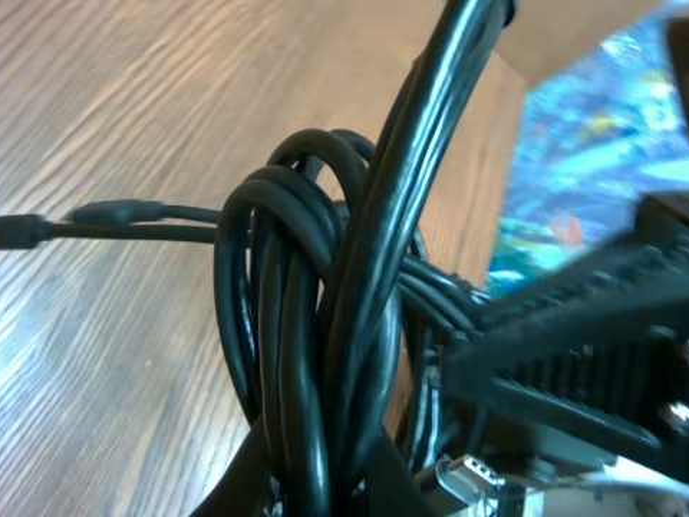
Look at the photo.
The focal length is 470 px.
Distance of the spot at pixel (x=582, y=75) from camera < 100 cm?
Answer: Yes.
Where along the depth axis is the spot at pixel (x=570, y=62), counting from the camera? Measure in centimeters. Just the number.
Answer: 68.5
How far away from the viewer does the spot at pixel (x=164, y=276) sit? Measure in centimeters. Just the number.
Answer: 35.9
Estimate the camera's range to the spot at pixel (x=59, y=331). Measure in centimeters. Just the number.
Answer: 31.1
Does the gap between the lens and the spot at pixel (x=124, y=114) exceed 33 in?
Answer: No.
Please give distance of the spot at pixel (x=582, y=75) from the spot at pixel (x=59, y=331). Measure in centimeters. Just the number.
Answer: 74.2
